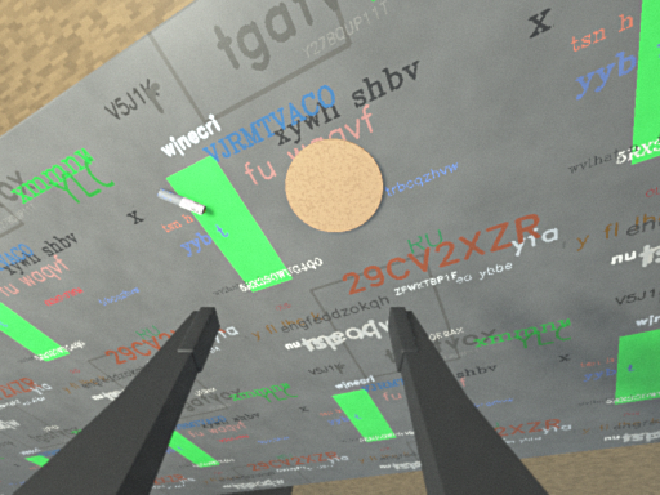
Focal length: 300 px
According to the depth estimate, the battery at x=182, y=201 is 29.3 cm from the camera.
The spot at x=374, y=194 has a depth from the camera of 28.3 cm.
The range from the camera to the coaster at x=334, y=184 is 28.0 cm.
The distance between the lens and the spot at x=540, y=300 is 34.6 cm.
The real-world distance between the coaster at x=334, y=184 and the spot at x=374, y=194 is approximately 3.9 cm.
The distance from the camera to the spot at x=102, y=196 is 30.6 cm.
